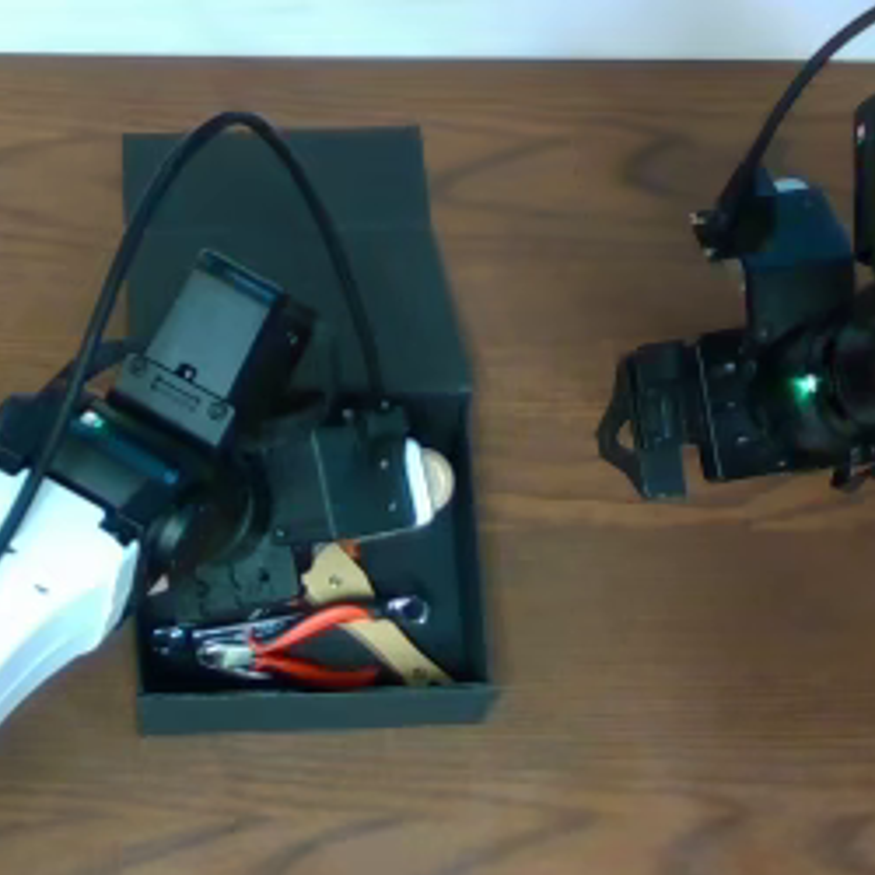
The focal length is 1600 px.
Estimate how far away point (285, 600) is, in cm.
73.8
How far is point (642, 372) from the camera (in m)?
0.705
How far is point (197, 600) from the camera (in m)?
0.753
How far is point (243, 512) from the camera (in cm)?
69.5
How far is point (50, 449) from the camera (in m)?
0.567
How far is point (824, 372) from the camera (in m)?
0.647
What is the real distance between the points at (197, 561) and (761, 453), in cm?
25.9
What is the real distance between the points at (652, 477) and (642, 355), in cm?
5.4
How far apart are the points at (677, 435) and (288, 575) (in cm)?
18.4
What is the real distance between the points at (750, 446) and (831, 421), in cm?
4.4
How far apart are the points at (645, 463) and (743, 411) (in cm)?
4.7
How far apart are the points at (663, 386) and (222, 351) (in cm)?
21.4
